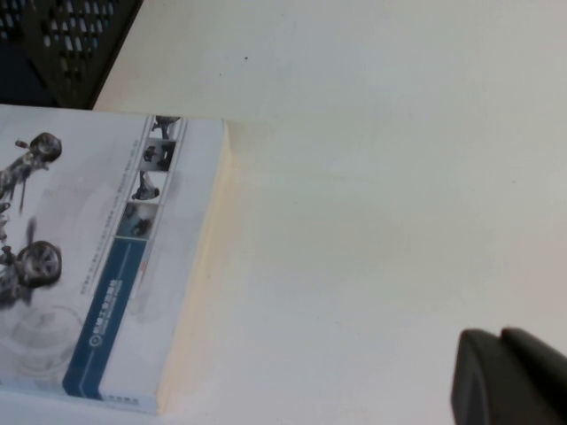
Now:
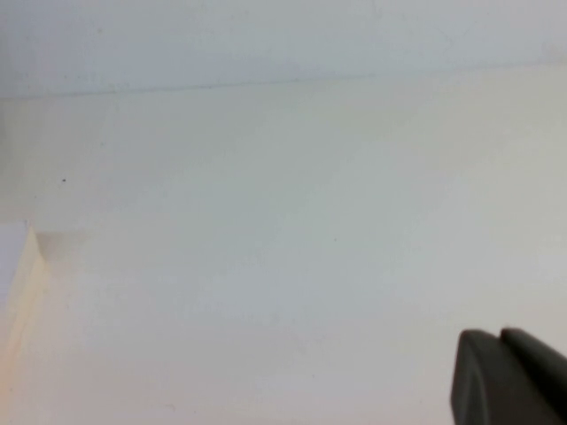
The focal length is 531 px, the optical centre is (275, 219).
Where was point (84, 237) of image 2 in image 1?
[265, 132]
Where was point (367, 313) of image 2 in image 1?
[530, 273]
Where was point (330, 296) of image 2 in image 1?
[496, 246]
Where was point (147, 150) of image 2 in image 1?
[327, 33]
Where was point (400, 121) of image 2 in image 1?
out of view
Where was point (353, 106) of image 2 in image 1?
out of view
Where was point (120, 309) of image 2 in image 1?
[297, 217]
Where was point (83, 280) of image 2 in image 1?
[265, 179]
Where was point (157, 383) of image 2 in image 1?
[327, 298]
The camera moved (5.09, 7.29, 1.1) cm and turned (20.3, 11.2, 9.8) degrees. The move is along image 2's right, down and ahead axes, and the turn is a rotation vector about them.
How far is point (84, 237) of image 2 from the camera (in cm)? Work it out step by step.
In image 1: (265, 132)
Lens distortion: small
Corrected for the turn = (265, 132) rotated by (-20.3, -11.2, -9.8) degrees = (160, 334)
Parallax in y = 334 − 237 = 97 px
Pixels from centre = 334 − 219 = 115 px
Depth = (focal length × move down − pixels from centre × move ahead) / parallax = (531 × 7.29 − 115 × 1.1) / 97 = (3870.99 − 126.5) / 97 = 3744.49 / 97 = 38.6 cm
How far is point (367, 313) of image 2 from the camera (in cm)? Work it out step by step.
In image 1: (530, 273)
Lens distortion: small
Corrected for the turn = (530, 273) rotated by (-20.3, -11.2, -9.8) degrees = (449, 428)
Parallax in y = 428 − 313 = 115 px
Pixels from centre = 428 − 219 = 209 px
Depth = (focal length × move down − pixels from centre × move ahead) / parallax = (531 × 7.29 − 209 × 1.1) / 115 = (3870.99 − 229.9) / 115 = 3641.09 / 115 = 31.7 cm
